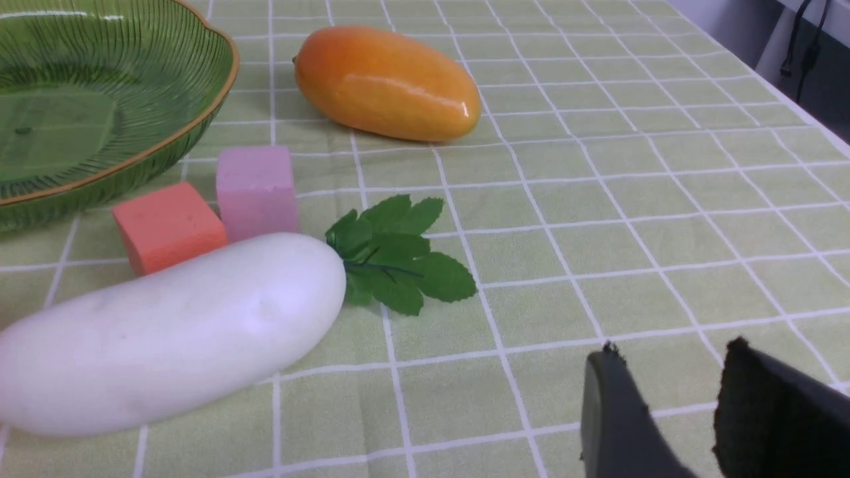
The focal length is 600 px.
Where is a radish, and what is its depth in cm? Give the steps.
Location: (140, 350)
Endpoints: (148, 275), (194, 408)
Size in the image = √((194 − 148)² + (408 − 275)²) = 141 px
Real size ≈ 4.9 cm
Distance = focal length × real size ÷ size in the image = 600 × 4.9 ÷ 141 = 20.9 cm
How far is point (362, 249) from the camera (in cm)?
25.1
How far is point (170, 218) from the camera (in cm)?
26.0
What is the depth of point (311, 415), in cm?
23.5
